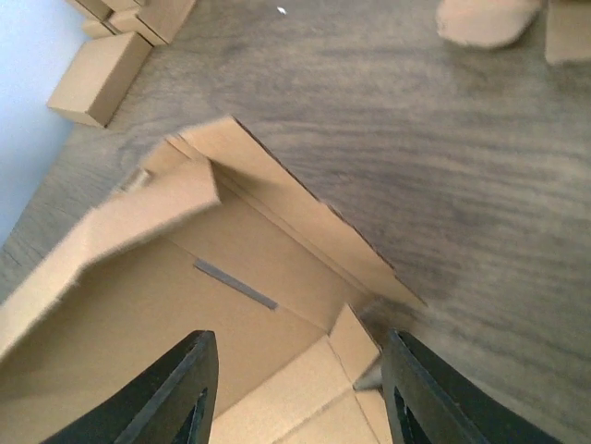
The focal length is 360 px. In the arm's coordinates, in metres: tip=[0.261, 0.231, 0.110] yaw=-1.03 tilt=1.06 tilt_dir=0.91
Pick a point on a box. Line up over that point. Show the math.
Box: pixel (212, 240)
Where the gripper would land: (412, 383)
Error right in the picture ≈ -0.038 m
Error up in the picture ≈ 0.042 m
Picture right, in the arm's axes = (cos(yaw), sin(yaw)) = (cos(-1.03), sin(-1.03)) = (0.515, -0.857)
Picture up, in the arm's axes = (-sin(yaw), cos(yaw)) = (0.857, 0.515)
Move = error right × picture right + error up × picture up = -0.038 × (0.515, -0.857) + 0.042 × (0.857, 0.515) = (0.016, 0.054) m
Target = tip + move = (0.261, 0.231) + (0.016, 0.054) = (0.277, 0.285) m
Length of the move = √(0.016² + 0.054²) = 0.056 m
Already lined up (within 0.02 m)? 0.056 ≥ 0.02, so no
